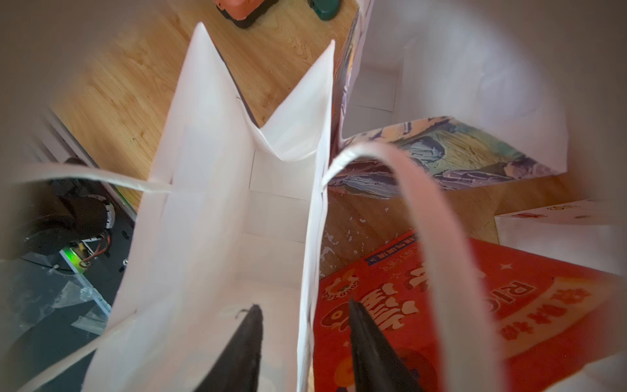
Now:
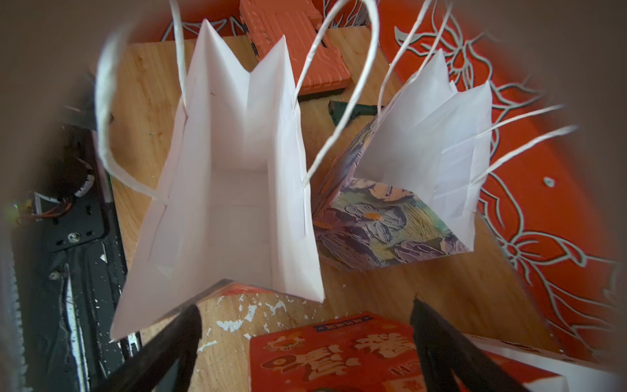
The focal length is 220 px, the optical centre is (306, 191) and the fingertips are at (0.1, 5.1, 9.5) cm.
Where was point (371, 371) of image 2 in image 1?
[431, 322]
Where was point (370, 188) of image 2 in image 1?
[376, 138]
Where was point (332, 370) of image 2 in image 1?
[389, 322]
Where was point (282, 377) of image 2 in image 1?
[341, 338]
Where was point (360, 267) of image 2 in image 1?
[397, 195]
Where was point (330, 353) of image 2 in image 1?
[384, 296]
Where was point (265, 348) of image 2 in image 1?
[323, 297]
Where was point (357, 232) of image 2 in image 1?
[382, 169]
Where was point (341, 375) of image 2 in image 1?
[398, 329]
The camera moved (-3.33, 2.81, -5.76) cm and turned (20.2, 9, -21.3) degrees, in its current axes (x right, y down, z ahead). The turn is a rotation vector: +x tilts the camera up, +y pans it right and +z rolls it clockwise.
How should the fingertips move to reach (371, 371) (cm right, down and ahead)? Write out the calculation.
In image 1: (431, 322)
Lens distortion: small
With the camera's turn undone = (431, 322) rotated by (-20.2, -9, 21.3) degrees = (339, 493)
Parallax in y = 493 - 371 = 122 px
Pixels from centre = 493 - 191 = 302 px
Depth = (focal length * move down - pixels from centre * move ahead) / parallax = (220 * 2.81 - 302 * (-5.76)) / 122 = (618.2 - (-1739.52)) / 122 = 2357.72 / 122 = 19.3 cm
Right of the camera ≈ 5.7 cm
Down from the camera ≈ 14.8 cm
From the fingertips = (right, down, depth) - fingertips = (5.7, 14.8, 19.3) - (0.1, 5.1, 9.5) = (5.6, 9.7, 9.8) cm
Would closing now pinch that exact spot? no
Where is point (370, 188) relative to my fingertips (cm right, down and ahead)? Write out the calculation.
In image 1: (376, 138)
Lens distortion: small
With the camera's turn undone = (376, 138) rotated by (-20.2, -9, 21.3) degrees = (339, 237)
Parallax in y = 237 - 188 = 49 px
Pixels from centre = 237 - 191 = 46 px
Depth = (focal length * move down - pixels from centre * move ahead) / parallax = (220 * 2.81 - 46 * (-5.76)) / 49 = (618.2 - (-264.96)) / 49 = 883.16 / 49 = 18.0 cm
Right of the camera = (x - centre x) * depth / focal length = (370 - 306) * 18.0 / 220 = 5.2 cm
Down from the camera = (y - centre y) * depth / focal length = (188 - 191) * 18.0 / 220 = -0.2 cm
From the fingertips = (right, down, depth) - fingertips = (5.2, -0.2, 18.0) - (0.1, 5.1, 9.5) = (5.1, -5.3, 8.5) cm
Would closing now pinch that exact spot? no
